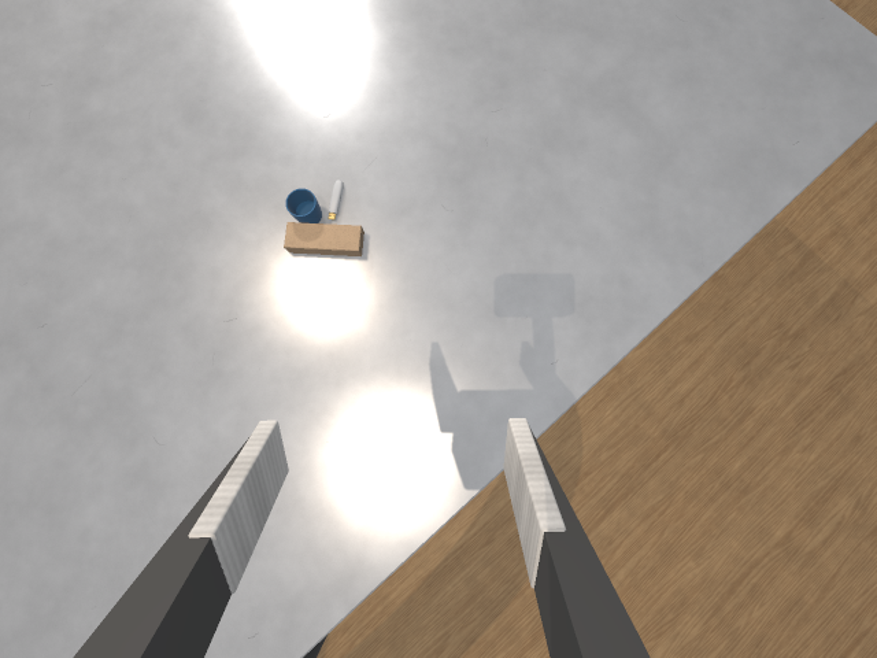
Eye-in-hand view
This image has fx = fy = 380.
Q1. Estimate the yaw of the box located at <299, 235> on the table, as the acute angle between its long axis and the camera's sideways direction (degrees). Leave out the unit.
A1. 3

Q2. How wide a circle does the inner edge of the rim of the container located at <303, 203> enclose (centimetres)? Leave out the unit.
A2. 3.0

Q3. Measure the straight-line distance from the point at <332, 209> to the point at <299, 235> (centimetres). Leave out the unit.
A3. 4.9

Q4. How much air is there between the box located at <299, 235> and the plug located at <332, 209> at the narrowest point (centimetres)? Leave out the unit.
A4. 1.2

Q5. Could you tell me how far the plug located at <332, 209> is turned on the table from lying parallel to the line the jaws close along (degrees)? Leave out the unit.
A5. 81

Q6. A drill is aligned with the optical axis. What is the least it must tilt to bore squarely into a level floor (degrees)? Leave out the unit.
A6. 11

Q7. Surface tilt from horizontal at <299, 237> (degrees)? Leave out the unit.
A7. 0

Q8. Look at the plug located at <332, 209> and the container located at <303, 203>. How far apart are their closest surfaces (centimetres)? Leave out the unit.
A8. 0.7

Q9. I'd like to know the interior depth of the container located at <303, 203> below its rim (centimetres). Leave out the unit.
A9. 2.2

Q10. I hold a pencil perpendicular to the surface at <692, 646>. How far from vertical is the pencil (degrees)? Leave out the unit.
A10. 0

